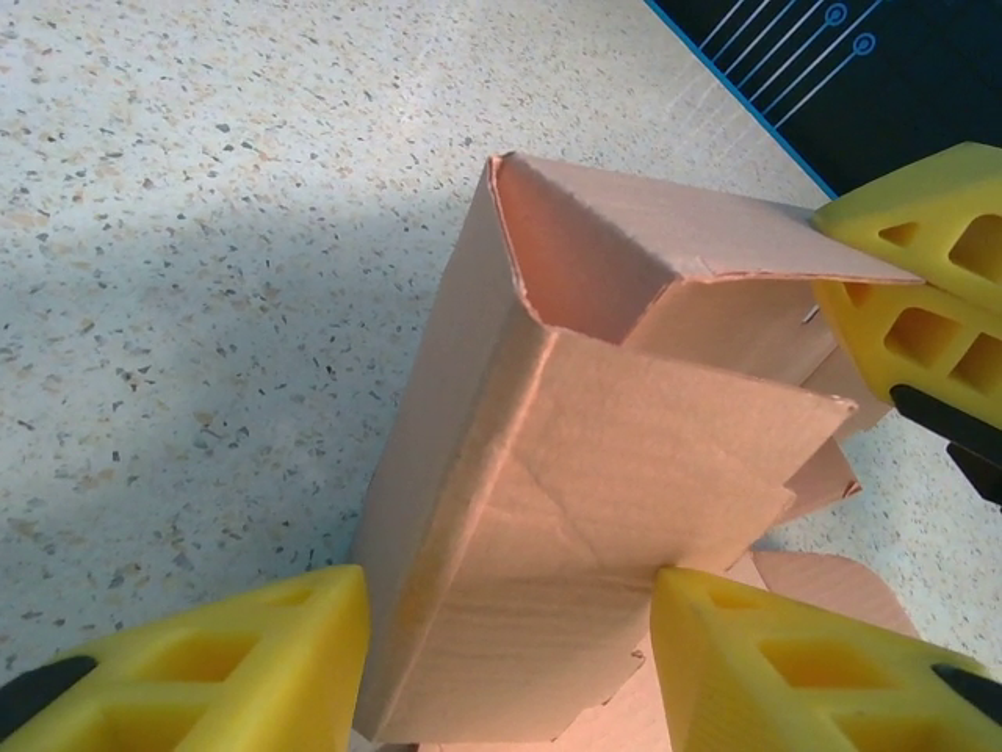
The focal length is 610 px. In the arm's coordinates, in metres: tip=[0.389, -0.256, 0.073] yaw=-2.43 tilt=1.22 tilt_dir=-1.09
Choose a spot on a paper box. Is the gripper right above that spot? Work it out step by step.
Paper box: at (606, 423)
Spot straight below the gripper: (509, 599)
Gap right in the image ~ -0.008 m (measured in the arm's xy plane; from this camera angle, the point appears right of the landing spot)
Gap up in the image ~ 0.009 m
Image right, in the arm's axes = (cos(yaw), sin(yaw)) = (cos(-2.43), sin(-2.43)) = (-0.757, -0.653)
Image up, in the arm's axes = (-sin(yaw), cos(yaw)) = (0.653, -0.757)
Move = gap right * image right + gap up * image up = -0.008 * (-0.757, -0.653) + 0.009 * (0.653, -0.757) = (0.012, -0.002) m
Goal = tip + move = (0.389, -0.256) + (0.012, -0.002) = (0.401, -0.258) m
Distance to move = sqrt(0.012**2 + (-0.002)**2) = 0.012 m
Lined up (within 0.02 m)? 0.012 < 0.02, so yes
